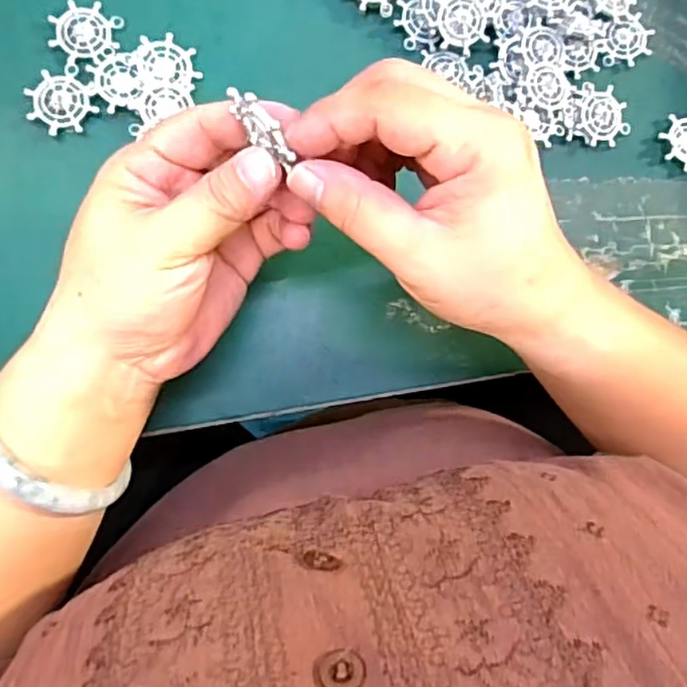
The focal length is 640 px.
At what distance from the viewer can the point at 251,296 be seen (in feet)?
1.05

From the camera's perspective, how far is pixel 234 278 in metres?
0.27

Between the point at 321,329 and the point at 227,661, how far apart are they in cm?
16.6

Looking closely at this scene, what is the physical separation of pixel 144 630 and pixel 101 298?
109 mm

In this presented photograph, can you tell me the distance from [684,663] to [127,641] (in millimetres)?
160

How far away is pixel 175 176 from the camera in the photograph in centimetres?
24.4

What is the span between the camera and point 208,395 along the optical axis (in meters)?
0.32

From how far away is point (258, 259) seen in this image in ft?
0.91

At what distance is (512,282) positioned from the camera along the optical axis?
8.24 inches

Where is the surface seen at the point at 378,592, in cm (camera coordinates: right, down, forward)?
(1.2, 7.8, 20.6)

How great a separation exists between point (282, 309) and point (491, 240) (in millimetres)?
143

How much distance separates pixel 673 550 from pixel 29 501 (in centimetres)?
22.5

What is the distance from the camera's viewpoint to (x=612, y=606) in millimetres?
187

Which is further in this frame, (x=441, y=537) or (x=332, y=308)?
(x=332, y=308)

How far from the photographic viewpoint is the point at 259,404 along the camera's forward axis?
31.8 cm

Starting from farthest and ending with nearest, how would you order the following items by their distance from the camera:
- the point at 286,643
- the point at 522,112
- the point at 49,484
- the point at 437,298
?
the point at 522,112 > the point at 49,484 > the point at 437,298 > the point at 286,643

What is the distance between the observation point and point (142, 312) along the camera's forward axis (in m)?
0.23

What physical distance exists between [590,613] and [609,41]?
0.957 feet

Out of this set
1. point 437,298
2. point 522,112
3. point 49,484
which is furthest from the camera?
point 522,112

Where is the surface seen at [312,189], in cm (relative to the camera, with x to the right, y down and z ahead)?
(-1.0, -5.4, 21.8)

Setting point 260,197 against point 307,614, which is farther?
point 260,197

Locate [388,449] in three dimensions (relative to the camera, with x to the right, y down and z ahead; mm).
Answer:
(26, 56, 347)
